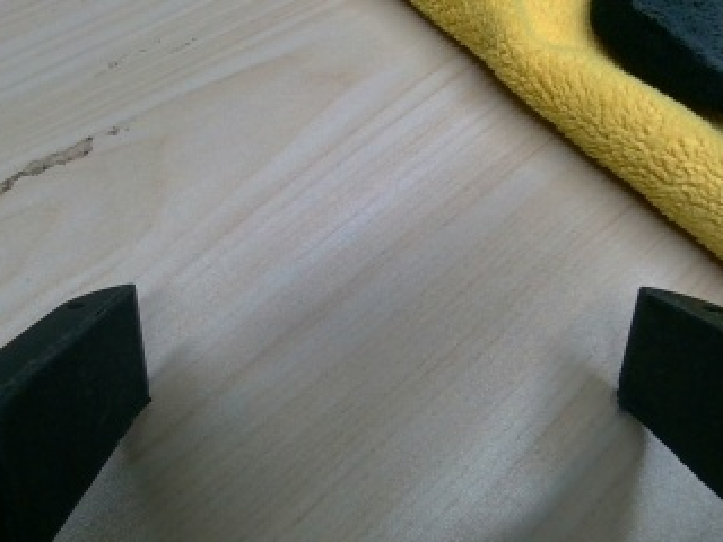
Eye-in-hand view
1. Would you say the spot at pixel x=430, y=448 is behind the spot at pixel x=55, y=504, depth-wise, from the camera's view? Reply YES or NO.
YES
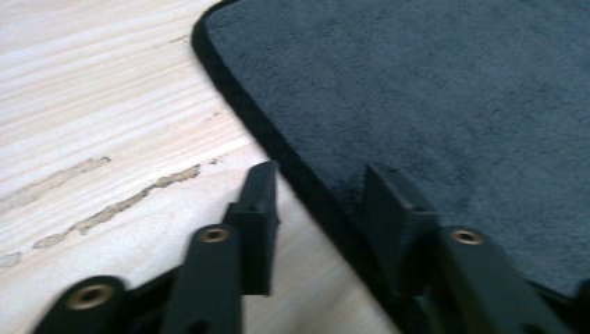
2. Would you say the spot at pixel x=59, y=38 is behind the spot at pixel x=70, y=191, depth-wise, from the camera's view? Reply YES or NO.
YES
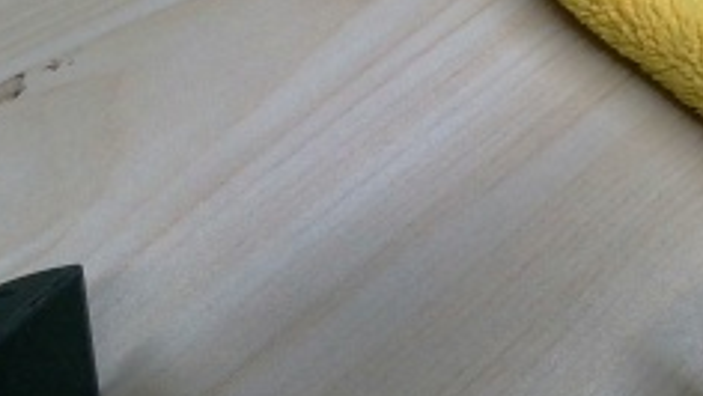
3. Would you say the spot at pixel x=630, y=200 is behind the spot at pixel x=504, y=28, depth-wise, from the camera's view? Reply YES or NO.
NO
